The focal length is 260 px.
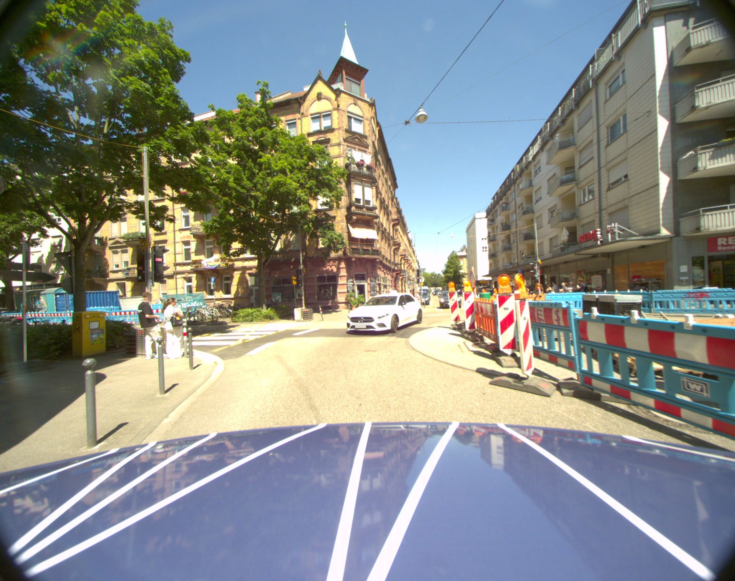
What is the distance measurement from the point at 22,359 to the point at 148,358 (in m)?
2.95

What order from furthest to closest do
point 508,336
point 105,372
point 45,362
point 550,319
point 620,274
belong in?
point 620,274 > point 45,362 > point 105,372 > point 508,336 > point 550,319

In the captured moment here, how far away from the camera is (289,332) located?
11332 mm

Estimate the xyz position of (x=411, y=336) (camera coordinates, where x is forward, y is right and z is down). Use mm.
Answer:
(8519, 1387, 1430)

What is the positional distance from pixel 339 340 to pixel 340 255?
45.2ft

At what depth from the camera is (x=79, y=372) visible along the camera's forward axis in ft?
20.1

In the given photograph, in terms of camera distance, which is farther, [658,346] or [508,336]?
[508,336]

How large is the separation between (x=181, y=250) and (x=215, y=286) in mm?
7846

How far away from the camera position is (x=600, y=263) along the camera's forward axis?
709 inches

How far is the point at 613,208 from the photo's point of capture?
16014 millimetres

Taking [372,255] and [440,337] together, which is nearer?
[440,337]

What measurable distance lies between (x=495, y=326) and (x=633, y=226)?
51.2 feet

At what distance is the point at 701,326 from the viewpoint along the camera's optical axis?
7.61m

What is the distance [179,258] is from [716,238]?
3713 cm

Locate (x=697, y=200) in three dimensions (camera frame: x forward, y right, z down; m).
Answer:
(12.08, 15.39, -4.36)

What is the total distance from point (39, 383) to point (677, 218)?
23.3m

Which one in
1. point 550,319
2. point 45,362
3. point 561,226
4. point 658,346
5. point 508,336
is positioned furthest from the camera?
point 561,226

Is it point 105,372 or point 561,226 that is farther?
point 561,226

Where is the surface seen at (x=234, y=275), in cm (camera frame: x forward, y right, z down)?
(2436, -1266, -165)

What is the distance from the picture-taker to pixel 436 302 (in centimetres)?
2982

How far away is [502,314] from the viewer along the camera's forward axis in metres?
4.47

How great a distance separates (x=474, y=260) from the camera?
6847 centimetres

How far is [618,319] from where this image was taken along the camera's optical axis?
5592mm
